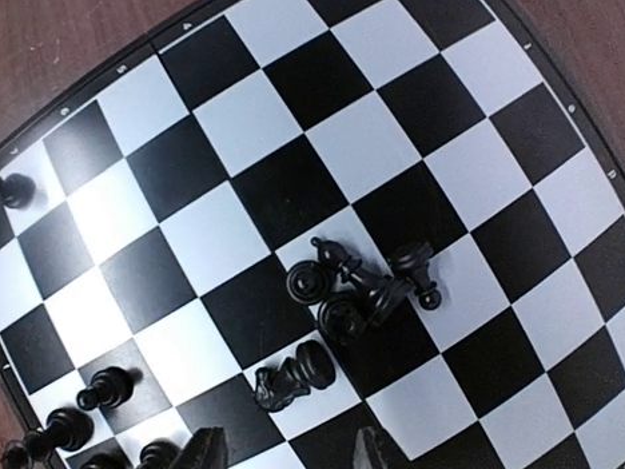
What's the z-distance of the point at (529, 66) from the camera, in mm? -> approx. 161 mm
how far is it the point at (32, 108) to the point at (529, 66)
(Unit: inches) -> approx. 9.0 in
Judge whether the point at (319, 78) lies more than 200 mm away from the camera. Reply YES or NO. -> NO
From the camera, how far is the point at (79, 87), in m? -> approx. 0.171 m
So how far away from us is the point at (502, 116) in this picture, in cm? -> approx. 16.0 cm
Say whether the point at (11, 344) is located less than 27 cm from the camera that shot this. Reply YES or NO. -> YES
